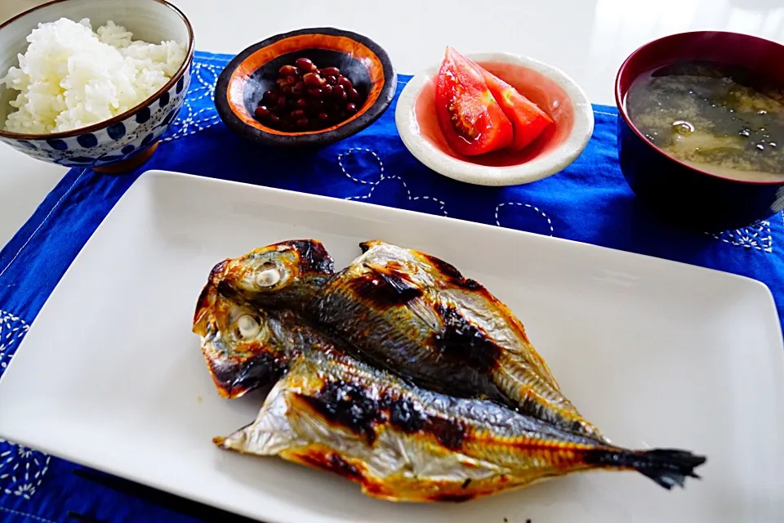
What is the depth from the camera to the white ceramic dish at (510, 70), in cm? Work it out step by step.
Edge pixels: (395, 118), (594, 118)
Actual size across the line of sight ≈ 10.1 cm
Size in the image = 594 - 395 = 199 px
Focal length ≈ 790 px
Depth = focal length · actual size / size in the image = 790 · 10.1 / 199 = 40.1 cm
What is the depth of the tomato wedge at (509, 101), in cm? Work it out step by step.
Edge pixels: (475, 64), (546, 129)
Actual size across the line of sight ≈ 5.1 cm
Size in the image = √((546 - 475)² + (129 - 64)²) = 96 px
Depth = focal length · actual size / size in the image = 790 · 5.1 / 96 = 42.0 cm
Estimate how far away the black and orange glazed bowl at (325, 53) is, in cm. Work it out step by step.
Edge pixels: (215, 86), (396, 86)
Actual size across the line of sight ≈ 10.4 cm
Size in the image = 396 - 215 = 181 px
Depth = focal length · actual size / size in the image = 790 · 10.4 / 181 = 45.4 cm
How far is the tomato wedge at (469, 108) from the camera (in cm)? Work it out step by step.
Edge pixels: (447, 47), (505, 147)
Actual size across the line of sight ≈ 6.2 cm
Size in the image = √((505 - 447)² + (147 - 47)²) = 116 px
Depth = focal length · actual size / size in the image = 790 · 6.2 / 116 = 42.2 cm
